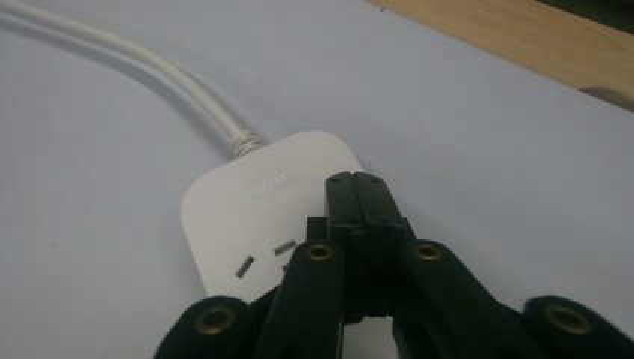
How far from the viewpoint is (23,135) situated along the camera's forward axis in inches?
6.39

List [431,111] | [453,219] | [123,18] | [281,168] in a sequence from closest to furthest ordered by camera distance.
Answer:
[281,168] < [453,219] < [431,111] < [123,18]

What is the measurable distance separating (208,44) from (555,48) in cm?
21.7

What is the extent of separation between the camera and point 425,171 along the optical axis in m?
0.156

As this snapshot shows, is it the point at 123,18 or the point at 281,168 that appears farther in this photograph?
the point at 123,18

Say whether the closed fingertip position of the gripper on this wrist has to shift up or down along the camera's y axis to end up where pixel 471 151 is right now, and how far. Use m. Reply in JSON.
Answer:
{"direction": "up", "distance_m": 0.022}

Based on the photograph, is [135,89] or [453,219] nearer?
[453,219]

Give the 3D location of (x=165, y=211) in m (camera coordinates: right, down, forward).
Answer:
(-0.068, 0.014, 0.145)

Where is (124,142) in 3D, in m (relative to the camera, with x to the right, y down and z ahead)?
(-0.095, -0.019, 0.161)

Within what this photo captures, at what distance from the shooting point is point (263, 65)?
184 millimetres

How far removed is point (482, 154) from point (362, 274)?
115mm

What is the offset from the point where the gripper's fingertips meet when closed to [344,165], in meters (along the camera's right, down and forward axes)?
(0.002, -0.014, 0.008)

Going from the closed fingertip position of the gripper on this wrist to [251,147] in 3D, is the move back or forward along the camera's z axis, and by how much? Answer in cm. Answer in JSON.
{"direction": "forward", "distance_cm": 2.1}

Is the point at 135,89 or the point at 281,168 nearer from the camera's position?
the point at 281,168

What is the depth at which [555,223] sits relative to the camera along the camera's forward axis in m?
0.145

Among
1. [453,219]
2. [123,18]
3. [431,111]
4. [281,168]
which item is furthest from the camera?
[123,18]

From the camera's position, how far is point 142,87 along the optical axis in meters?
0.176

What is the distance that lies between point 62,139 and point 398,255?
0.175 m

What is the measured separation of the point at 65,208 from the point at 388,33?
194 mm

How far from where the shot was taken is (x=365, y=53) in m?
0.188

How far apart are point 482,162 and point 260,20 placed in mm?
152

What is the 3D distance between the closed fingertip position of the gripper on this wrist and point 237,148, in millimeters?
52

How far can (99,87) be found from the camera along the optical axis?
176 millimetres

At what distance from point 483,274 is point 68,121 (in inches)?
8.35

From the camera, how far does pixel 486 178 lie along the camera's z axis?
0.154m

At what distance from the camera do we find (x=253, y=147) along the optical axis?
0.133 meters

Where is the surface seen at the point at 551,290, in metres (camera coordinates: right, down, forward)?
(0.097, 0.045, 0.132)
